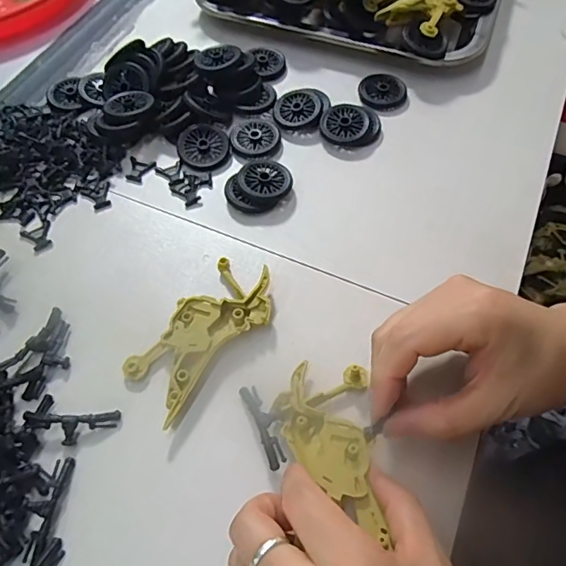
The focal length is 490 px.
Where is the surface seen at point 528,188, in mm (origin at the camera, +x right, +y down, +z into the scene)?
(184, -71, 365)

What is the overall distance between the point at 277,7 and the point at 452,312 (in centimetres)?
32.7

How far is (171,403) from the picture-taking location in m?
0.263

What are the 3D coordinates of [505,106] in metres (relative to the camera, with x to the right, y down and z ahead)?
(0.183, -0.145, 0.401)

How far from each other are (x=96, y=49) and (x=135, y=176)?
16.2cm

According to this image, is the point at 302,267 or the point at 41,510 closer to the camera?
the point at 41,510

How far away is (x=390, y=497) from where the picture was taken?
22.3cm

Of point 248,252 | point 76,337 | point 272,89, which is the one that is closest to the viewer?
point 76,337

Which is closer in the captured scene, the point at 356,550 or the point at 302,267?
the point at 356,550

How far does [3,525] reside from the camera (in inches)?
9.18

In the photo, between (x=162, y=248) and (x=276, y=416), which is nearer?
(x=276, y=416)

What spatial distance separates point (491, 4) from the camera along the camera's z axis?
42.4 centimetres

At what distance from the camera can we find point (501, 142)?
1.256ft

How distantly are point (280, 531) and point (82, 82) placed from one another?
1.211 ft

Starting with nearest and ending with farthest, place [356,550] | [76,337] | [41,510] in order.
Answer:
1. [356,550]
2. [41,510]
3. [76,337]

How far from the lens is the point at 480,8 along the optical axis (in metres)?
0.417

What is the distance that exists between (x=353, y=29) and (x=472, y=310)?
29.1 centimetres

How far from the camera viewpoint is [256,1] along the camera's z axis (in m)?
0.424

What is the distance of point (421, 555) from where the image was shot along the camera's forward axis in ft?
0.649

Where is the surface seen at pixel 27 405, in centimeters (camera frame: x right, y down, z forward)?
(-14.2, 6.8, 27.1)

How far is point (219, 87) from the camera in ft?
1.331

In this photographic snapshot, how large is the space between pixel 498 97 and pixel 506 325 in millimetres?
263

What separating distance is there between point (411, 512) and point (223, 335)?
133mm
